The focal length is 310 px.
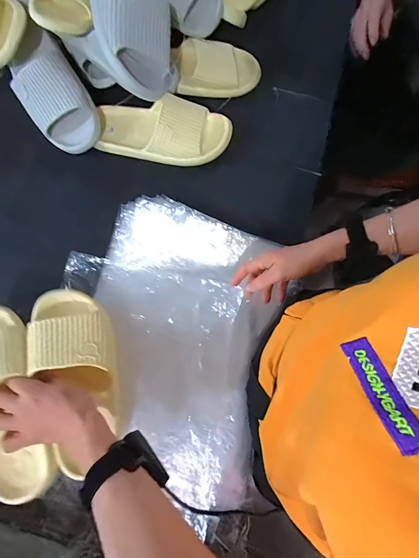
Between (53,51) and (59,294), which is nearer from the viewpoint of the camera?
(59,294)

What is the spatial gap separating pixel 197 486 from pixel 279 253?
348 mm

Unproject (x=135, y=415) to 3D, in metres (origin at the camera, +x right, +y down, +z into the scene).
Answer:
(-0.109, 0.201, 0.459)

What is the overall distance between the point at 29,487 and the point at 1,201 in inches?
18.20

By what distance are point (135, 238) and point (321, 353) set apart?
372 mm

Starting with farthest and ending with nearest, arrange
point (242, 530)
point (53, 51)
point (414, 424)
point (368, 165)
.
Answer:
point (368, 165)
point (53, 51)
point (242, 530)
point (414, 424)

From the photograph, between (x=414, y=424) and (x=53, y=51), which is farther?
(x=53, y=51)

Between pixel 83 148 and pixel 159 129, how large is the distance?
150 mm

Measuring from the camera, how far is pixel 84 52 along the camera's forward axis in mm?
548

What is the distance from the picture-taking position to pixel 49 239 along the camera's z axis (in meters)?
0.587

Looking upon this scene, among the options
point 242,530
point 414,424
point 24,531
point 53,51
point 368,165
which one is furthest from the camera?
point 368,165

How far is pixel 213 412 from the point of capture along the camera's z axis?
0.460m

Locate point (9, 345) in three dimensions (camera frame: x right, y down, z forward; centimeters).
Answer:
(-25.9, 8.6, 40.2)

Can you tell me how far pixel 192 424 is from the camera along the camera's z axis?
458 mm

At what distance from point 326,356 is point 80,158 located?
1.832ft

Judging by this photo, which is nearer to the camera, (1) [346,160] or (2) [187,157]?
(2) [187,157]

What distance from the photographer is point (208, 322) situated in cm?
48.1

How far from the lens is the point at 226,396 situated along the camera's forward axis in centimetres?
46.1

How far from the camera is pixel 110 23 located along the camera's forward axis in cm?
46.1

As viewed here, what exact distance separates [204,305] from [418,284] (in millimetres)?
347

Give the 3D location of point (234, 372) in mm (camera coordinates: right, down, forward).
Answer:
(38, 140, 466)

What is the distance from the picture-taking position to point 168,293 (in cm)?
50.3

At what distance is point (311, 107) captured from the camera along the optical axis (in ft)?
2.039
